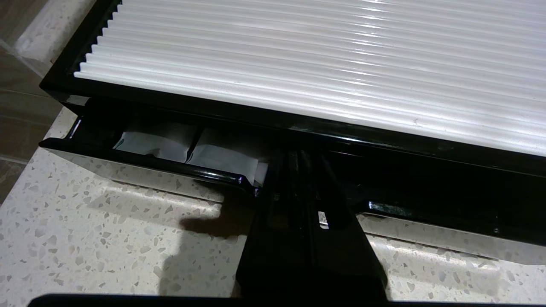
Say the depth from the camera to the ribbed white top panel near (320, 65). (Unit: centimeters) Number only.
11.0
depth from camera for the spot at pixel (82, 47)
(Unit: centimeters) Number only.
11.3
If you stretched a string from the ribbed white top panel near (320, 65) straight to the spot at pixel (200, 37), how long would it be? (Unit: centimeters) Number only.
5.2
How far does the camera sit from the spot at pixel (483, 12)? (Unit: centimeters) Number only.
11.7
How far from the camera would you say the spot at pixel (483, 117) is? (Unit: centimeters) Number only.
9.8
